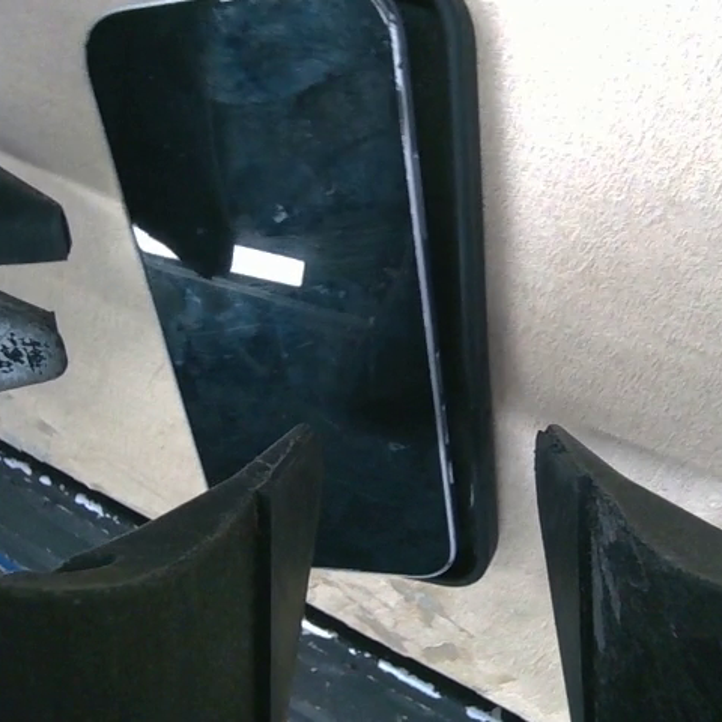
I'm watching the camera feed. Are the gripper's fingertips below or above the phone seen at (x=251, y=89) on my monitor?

Below.

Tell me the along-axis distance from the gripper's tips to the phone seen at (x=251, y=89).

5.5 cm.

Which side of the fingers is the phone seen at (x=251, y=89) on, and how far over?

Left: 3.8 cm.

